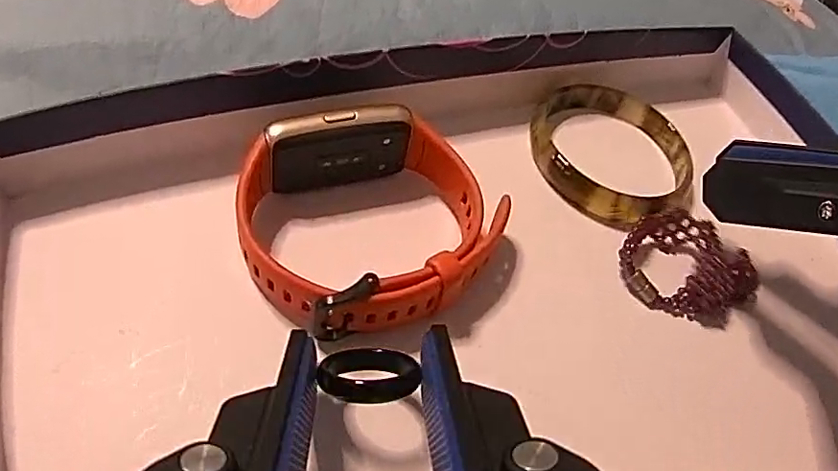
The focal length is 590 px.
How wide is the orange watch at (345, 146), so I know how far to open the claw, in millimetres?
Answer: Just about 67 millimetres.
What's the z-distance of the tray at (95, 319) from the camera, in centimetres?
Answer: Close to 14.1 centimetres.
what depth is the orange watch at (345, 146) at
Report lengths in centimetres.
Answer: Somewhere near 16.6 centimetres.
